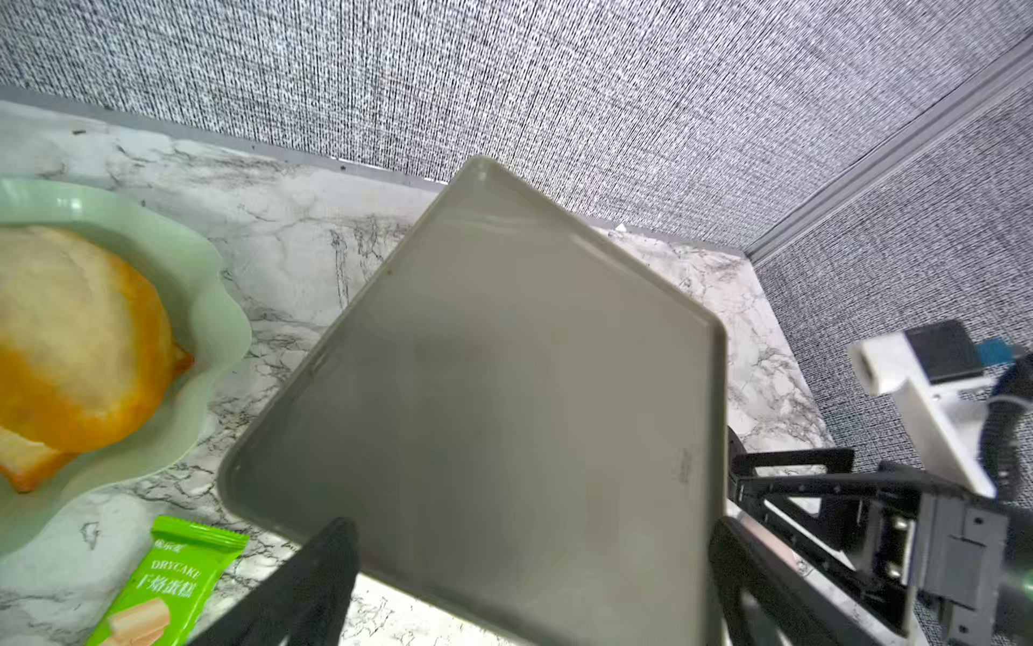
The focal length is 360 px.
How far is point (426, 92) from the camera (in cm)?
41.2
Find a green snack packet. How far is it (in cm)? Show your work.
Pixel: (152, 615)
Opposite edges: (134, 572), (201, 610)
Size in pixels = sqrt((201 - 134)^2 + (610 - 572)^2) = 77 px
True size ≈ 4.5 cm
Distance = focal length * true size / size in pixels = 360 * 4.5 / 77 = 21.0 cm
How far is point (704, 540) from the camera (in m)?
0.176
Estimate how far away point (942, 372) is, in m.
0.176
